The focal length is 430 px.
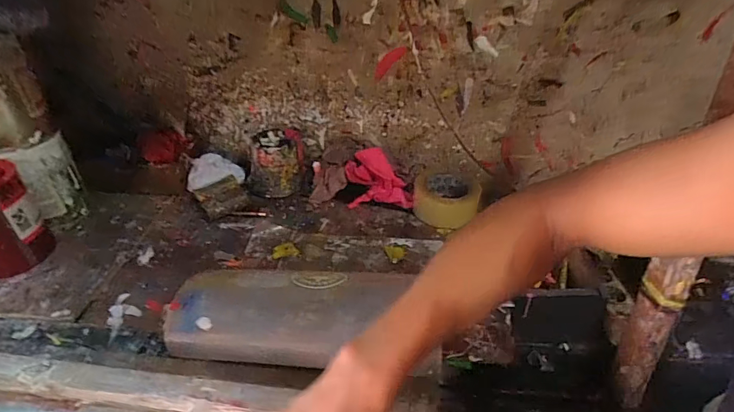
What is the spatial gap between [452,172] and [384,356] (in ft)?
1.798

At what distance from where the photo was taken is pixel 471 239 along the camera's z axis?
0.347 meters

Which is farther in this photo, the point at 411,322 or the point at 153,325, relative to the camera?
the point at 153,325

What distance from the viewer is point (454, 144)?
779mm

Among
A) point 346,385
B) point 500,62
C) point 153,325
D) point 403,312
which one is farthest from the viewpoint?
point 500,62

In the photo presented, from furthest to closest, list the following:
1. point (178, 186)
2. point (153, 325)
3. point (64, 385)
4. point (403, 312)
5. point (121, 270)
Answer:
point (178, 186)
point (121, 270)
point (153, 325)
point (64, 385)
point (403, 312)

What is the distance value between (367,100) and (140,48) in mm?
364

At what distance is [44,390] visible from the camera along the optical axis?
429 mm

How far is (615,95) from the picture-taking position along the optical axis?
705 mm

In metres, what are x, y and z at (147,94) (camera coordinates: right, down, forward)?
(-0.366, -0.185, 0.721)

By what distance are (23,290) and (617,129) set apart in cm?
95.1

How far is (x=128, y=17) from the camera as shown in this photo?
65.1 centimetres

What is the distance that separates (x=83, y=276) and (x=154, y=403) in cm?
27.3

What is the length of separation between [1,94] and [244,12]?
13.46 inches

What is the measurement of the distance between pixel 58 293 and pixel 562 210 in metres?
0.624

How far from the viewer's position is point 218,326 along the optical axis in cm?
47.5

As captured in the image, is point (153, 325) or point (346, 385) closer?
point (346, 385)

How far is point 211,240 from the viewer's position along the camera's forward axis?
65.8 centimetres

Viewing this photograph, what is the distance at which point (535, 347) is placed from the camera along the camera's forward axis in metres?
0.677

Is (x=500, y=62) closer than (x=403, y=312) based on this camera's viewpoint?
No

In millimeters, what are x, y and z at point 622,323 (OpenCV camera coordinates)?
(391, 180, 646)

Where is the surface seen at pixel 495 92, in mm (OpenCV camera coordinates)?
(208, -183, 708)

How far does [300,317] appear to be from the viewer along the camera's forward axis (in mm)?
485
